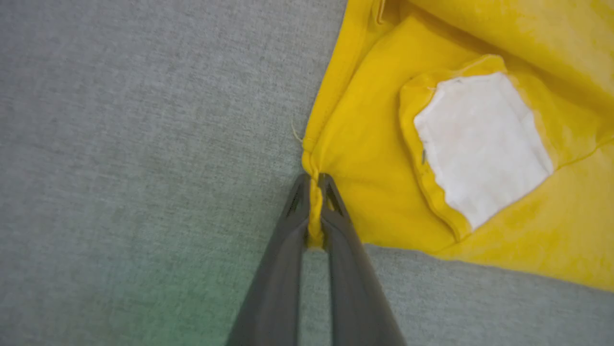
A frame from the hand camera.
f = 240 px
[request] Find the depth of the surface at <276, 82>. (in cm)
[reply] 9.8 cm
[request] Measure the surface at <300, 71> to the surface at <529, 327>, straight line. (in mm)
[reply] 157 mm
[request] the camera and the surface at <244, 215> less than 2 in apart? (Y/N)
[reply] N
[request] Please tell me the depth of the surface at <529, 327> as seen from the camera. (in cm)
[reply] 10.0 cm
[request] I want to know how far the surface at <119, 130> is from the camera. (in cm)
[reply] 8.9 cm
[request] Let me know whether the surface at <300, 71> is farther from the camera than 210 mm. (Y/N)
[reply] N
